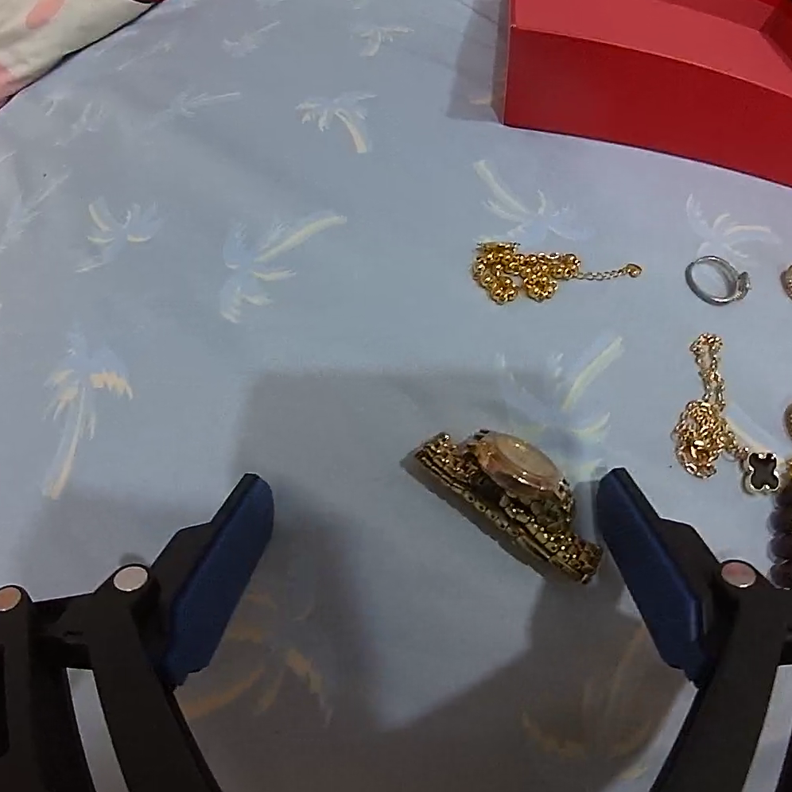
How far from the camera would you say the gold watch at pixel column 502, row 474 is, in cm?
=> Depth: 10.6 cm.
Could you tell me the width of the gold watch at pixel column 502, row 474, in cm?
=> I'd estimate 2.1 cm.
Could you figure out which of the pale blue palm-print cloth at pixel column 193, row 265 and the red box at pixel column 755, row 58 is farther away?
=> The red box, it's more distant.
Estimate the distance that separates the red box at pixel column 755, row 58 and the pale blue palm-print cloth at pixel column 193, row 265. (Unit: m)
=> My estimate is 0.386 m.
